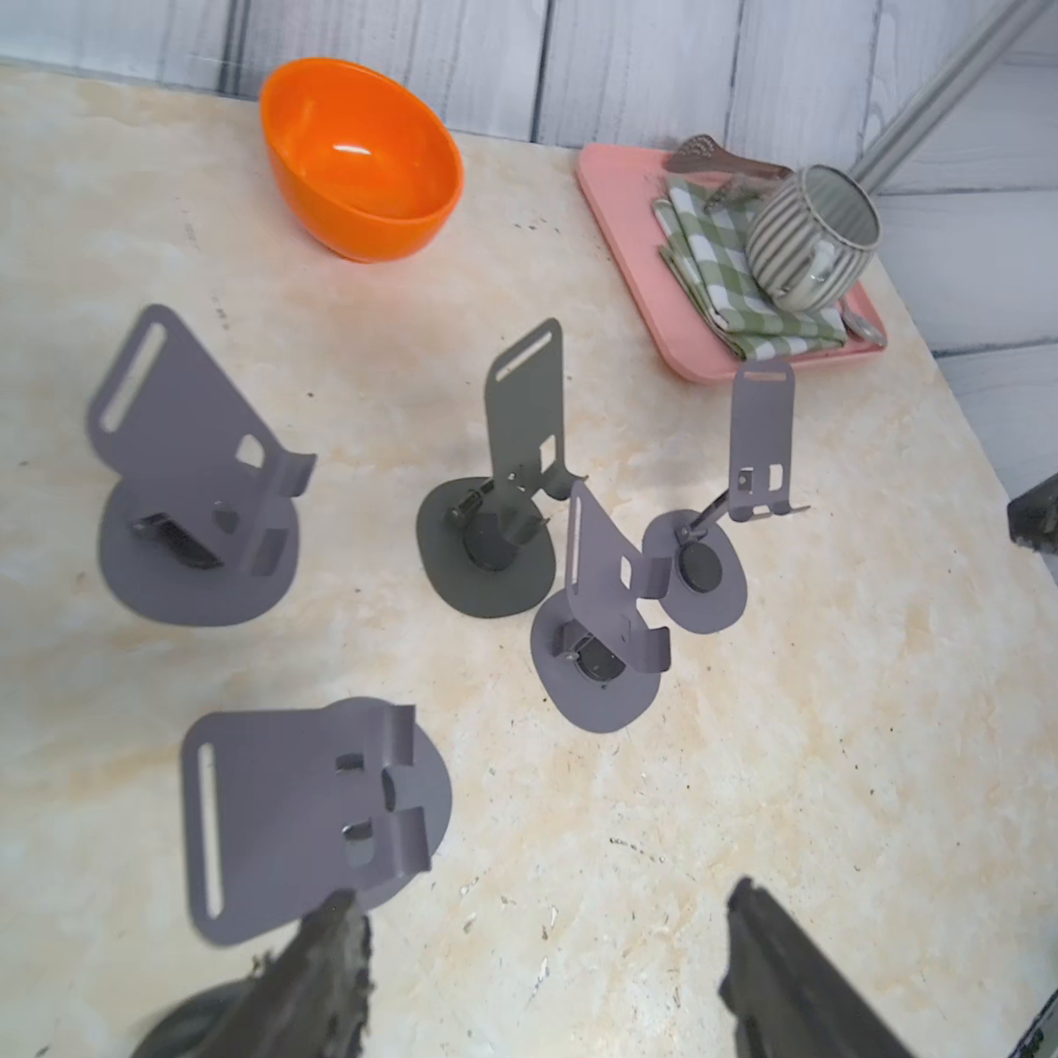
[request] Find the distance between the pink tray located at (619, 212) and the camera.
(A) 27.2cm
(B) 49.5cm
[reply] B
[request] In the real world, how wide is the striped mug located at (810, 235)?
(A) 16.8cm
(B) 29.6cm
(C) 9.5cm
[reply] C
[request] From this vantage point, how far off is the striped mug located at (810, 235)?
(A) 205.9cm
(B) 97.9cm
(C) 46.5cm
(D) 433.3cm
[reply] C
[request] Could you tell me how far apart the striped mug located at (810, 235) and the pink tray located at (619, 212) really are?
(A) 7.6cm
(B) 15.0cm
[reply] B
